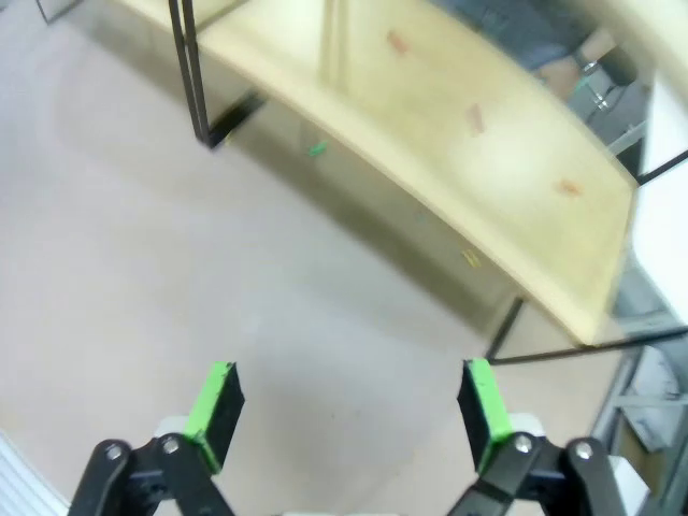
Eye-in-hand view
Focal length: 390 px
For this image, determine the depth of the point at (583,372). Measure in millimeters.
429
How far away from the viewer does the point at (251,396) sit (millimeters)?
357
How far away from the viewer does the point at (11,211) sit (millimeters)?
343
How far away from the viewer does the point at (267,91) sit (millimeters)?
258
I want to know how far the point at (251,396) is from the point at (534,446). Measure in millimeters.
315
